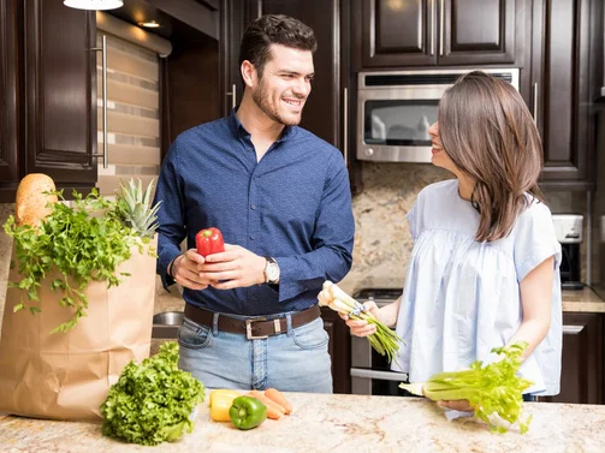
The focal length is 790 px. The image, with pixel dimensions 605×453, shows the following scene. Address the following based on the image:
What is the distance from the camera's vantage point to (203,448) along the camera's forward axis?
1446mm

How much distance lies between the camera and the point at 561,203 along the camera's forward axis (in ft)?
13.2

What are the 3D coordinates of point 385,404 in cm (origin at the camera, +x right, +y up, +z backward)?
(18, -38, -170)

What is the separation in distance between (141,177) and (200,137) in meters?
1.44

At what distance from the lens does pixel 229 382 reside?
2.20m

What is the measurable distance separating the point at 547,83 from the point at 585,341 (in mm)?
1195

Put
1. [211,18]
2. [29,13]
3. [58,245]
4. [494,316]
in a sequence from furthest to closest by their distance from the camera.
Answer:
1. [211,18]
2. [29,13]
3. [494,316]
4. [58,245]

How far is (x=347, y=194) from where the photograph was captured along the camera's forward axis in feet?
7.84

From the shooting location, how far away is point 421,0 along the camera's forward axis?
147 inches

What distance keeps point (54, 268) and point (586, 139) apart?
9.30 feet

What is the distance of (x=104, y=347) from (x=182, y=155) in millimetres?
940

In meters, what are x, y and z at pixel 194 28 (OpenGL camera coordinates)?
(-0.48, 0.88, -3.51)

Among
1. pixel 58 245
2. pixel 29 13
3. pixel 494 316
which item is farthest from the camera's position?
pixel 29 13

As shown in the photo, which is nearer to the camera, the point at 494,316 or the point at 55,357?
the point at 55,357

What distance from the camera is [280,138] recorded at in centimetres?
236

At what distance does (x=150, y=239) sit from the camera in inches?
62.9

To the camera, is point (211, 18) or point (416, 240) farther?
point (211, 18)

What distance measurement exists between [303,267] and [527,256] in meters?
0.63

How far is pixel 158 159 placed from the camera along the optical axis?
3.95 m

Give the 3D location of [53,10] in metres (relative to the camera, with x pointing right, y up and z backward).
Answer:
(-0.72, 0.63, -2.28)

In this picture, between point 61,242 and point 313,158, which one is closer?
point 61,242

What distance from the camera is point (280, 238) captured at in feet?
7.40

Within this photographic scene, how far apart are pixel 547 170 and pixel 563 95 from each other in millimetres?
352
